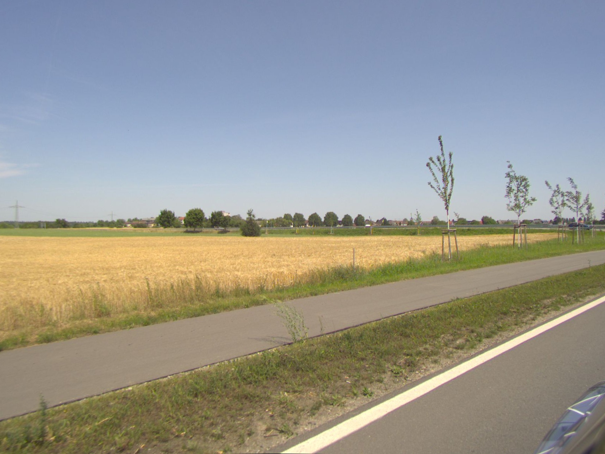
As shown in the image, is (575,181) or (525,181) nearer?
(525,181)

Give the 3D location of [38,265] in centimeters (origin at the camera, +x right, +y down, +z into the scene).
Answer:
(-1421, 198, 1938)

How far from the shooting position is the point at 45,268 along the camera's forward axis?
1716 cm

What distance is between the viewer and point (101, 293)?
8.91 metres

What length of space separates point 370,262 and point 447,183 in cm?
755

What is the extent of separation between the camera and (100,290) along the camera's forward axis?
903cm

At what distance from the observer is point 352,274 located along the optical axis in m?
14.1

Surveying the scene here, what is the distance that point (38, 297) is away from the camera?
8379 mm

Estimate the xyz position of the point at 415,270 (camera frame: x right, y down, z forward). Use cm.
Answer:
(462, 172, 1578)

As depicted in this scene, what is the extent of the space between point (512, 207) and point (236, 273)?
22.8 metres

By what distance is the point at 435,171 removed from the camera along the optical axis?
20.5 m

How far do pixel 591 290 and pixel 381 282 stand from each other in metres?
5.81

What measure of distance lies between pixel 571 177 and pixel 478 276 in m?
25.4

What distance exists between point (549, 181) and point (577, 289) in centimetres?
3949

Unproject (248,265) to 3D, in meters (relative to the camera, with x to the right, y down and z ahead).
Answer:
(-2.17, 1.49, 14.89)

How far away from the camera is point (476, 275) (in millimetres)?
14359

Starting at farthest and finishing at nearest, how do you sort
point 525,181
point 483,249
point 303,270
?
point 525,181
point 483,249
point 303,270

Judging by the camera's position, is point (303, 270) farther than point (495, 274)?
No

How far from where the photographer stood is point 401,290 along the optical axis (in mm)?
11419

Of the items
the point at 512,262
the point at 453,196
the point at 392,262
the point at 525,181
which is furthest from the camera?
the point at 525,181

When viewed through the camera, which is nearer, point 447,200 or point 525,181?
point 447,200

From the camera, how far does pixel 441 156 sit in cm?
1977

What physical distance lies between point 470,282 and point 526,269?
4.76 m
